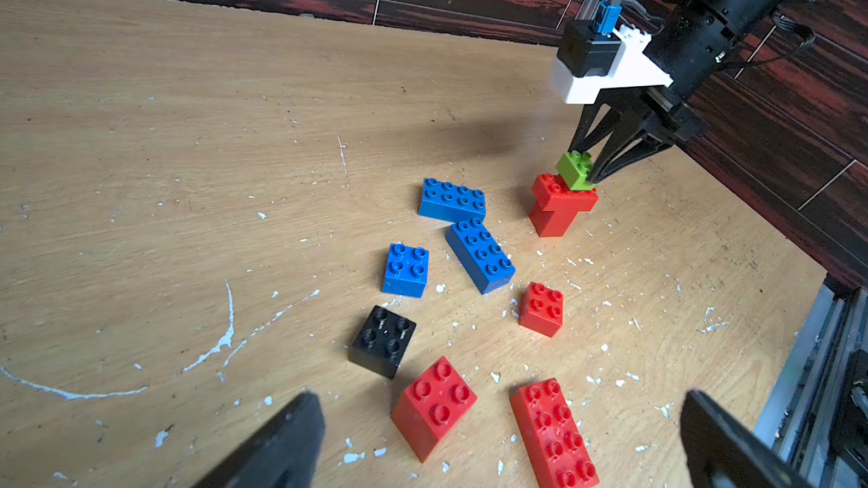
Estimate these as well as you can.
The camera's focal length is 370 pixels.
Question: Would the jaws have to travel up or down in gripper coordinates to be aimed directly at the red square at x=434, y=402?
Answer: To aim directly at the red square at x=434, y=402, the end effector must shift, in its own frame, down.

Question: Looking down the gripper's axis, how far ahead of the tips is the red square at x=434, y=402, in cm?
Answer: Looks like 7.2 centimetres.

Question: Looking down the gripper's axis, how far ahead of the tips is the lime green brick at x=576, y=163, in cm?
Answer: Looks like 25.9 centimetres.

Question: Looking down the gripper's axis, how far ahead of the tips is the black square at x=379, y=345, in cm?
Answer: Looks like 10.5 centimetres.

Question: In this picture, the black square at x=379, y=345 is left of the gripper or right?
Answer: Going by the photo, left.

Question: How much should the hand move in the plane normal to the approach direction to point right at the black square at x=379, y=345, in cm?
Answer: In the tool frame, pointing the fingers straight at the black square at x=379, y=345 calls for a shift of 6.8 centimetres to the left and 9.4 centimetres down.

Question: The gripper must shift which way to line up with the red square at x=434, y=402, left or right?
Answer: It's left for the red square at x=434, y=402.

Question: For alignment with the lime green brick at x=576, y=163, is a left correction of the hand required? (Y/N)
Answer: N

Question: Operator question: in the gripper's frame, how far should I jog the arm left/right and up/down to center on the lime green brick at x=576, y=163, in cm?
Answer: Go 8.3 centimetres to the right and 4.0 centimetres down.

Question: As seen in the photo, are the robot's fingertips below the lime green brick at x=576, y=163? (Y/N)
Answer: Y.

